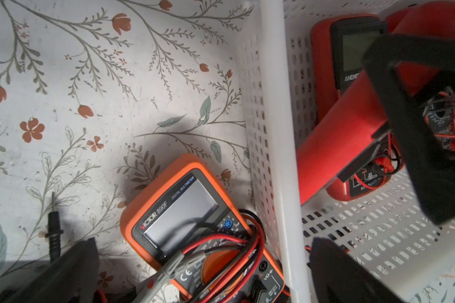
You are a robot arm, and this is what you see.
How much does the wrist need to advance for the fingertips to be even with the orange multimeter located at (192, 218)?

Projected onto the approach axis, the distance from the fingertips to the orange multimeter located at (192, 218) comes to 6.9 cm.

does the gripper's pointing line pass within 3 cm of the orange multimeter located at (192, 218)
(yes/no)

no

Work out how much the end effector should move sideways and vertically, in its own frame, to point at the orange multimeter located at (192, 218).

The alignment correction needed for the orange multimeter located at (192, 218) in gripper coordinates is 0.7 cm to the left and 6.0 cm down.

